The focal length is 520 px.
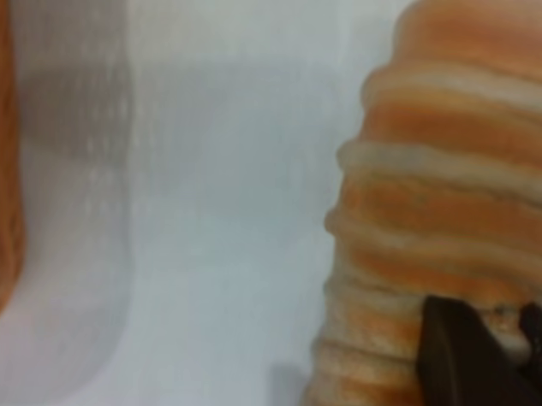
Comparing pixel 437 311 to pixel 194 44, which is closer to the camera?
pixel 437 311

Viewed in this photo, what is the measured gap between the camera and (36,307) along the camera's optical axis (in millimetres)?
166

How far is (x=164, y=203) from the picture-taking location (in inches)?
6.22

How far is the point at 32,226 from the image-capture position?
0.17 meters

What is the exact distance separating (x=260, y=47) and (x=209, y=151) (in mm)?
35

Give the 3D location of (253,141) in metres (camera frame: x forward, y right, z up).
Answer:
(0.155, -0.005, 0.018)

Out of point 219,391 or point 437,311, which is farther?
point 219,391

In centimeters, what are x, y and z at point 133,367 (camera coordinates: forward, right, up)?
(15.9, -4.2, -5.0)

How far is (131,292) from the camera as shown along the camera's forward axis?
0.16 metres

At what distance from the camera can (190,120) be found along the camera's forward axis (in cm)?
15.8

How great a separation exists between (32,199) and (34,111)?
2.8 cm

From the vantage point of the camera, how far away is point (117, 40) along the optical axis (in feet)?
0.53

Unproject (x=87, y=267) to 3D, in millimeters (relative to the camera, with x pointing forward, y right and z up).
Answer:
(162, -57, -20)

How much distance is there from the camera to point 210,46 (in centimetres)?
15.8

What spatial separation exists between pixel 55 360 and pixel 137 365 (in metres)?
0.03

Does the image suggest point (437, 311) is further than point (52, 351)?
No

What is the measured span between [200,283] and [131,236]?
0.084ft

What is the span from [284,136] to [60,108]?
71 millimetres

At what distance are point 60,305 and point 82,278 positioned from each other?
12mm

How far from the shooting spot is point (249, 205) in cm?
15.5

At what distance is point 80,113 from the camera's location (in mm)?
163
